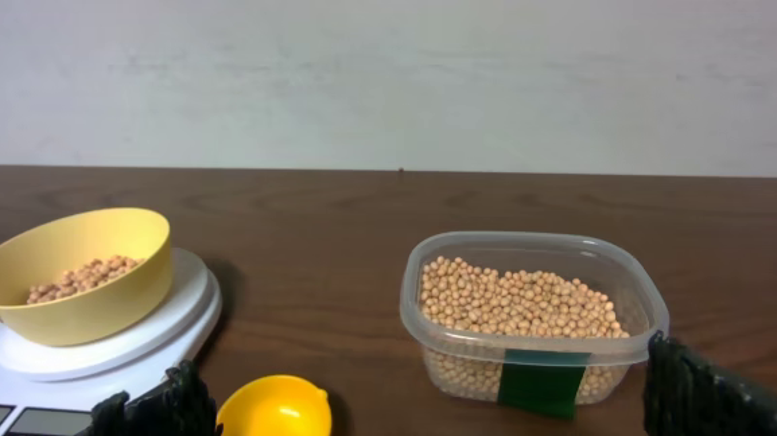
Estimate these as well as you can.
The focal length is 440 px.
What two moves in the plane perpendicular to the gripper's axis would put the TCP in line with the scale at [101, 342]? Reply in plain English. The alignment correction needed for the scale at [101, 342] in the gripper's frame is 20.8 cm left and 11.0 cm down.
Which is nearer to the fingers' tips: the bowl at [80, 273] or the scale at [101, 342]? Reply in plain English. For the bowl versus the scale, the item nearer the tool tip is the scale.
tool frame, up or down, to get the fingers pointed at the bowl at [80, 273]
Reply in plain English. To aim directly at the bowl at [80, 273], the end effector must shift, in its own frame, down.
